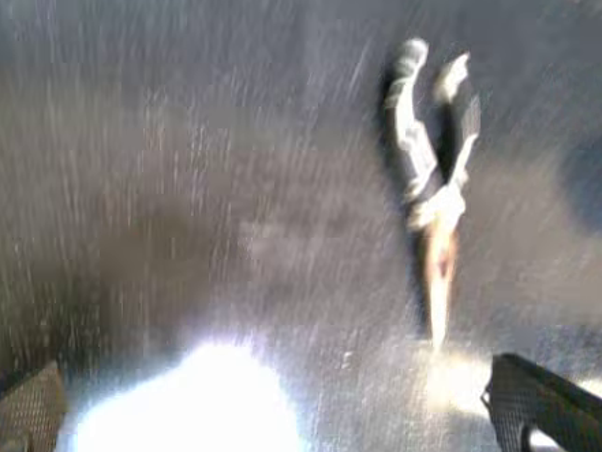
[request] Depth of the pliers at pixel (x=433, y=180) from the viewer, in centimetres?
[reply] approx. 26.6 cm
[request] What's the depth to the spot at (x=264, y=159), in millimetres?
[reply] approx. 216 mm
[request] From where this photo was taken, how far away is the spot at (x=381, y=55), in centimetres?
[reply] approx. 25.7 cm
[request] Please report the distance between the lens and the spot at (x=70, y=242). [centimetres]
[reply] approx. 17.2 cm
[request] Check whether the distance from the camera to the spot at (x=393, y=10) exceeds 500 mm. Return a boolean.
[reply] false
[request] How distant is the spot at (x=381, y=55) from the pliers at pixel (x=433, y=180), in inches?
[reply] approx. 3.1 in
